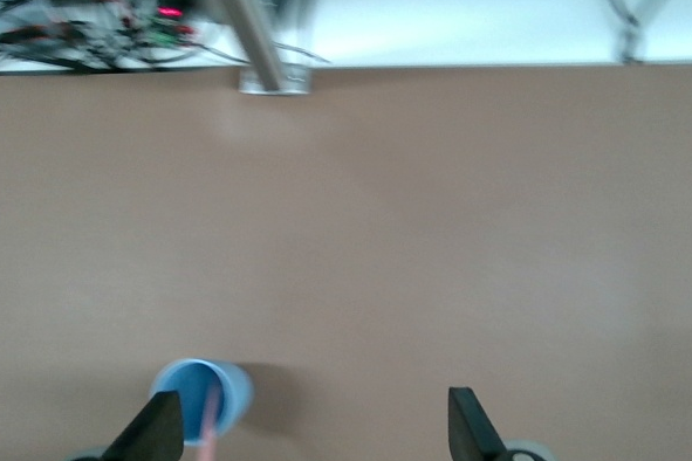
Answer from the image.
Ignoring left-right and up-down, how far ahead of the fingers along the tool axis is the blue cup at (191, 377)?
0.306 m

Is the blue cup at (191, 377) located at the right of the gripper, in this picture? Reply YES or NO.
NO

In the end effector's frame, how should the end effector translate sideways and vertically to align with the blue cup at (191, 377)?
0.151 m left / 0.131 m down

